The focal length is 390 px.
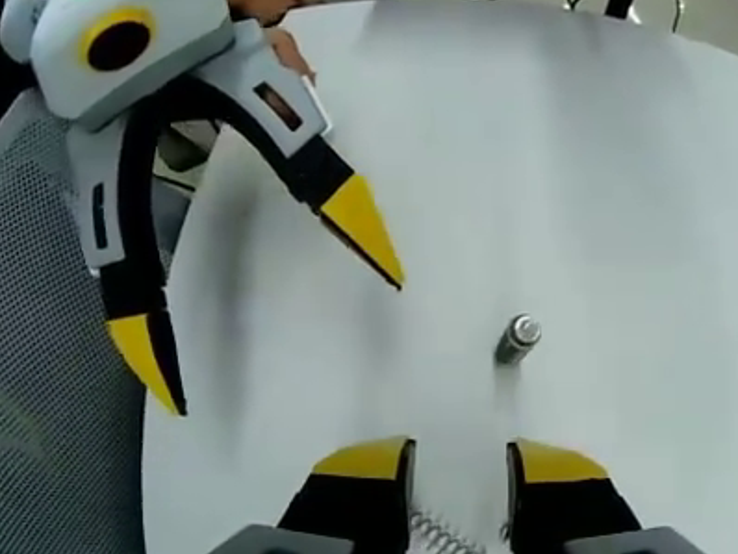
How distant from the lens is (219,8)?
10.8cm

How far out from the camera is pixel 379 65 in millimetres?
317

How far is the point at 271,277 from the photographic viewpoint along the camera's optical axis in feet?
0.826

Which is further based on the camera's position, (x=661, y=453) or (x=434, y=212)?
(x=434, y=212)

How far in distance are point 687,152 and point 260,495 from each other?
405 millimetres

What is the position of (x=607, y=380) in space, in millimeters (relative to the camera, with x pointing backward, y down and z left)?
(-190, 62, -134)

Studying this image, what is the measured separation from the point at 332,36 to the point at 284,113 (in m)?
0.269

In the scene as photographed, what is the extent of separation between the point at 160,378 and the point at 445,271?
0.552 feet

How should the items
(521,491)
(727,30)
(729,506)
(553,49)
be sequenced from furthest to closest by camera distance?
(727,30) → (553,49) → (729,506) → (521,491)

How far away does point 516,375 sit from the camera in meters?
0.202

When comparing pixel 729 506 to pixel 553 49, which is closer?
pixel 729 506

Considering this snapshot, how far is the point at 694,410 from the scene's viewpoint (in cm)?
16.9

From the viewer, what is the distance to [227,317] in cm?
24.7

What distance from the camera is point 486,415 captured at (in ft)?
0.647

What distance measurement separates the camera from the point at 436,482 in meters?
0.188

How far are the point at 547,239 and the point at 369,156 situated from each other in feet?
0.453

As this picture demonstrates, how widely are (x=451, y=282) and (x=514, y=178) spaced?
0.089 meters

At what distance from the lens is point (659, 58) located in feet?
0.926

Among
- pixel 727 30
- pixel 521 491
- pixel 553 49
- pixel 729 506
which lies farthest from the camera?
pixel 727 30

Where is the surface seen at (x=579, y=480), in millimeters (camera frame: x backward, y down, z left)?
(-73, 49, -47)

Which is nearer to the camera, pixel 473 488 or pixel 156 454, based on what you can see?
pixel 473 488

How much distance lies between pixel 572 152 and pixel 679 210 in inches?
3.73

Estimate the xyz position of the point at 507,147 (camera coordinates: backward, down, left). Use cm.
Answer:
(-26.1, -9.5, -9.7)
